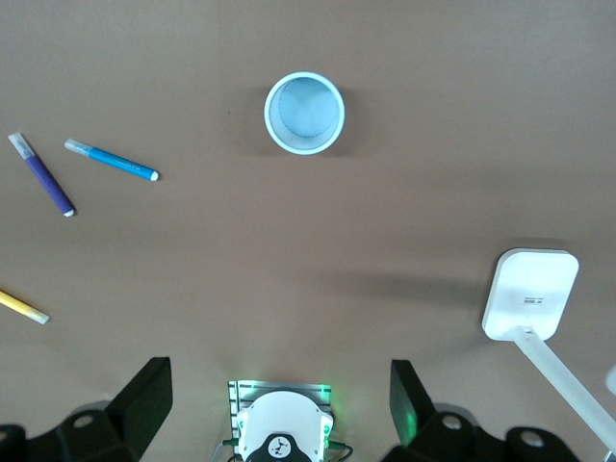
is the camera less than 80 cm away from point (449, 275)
Yes.

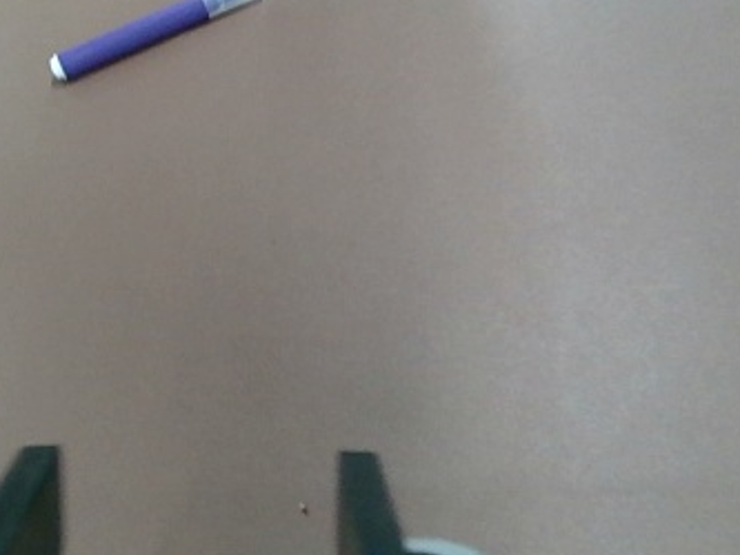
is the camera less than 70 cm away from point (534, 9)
Yes.

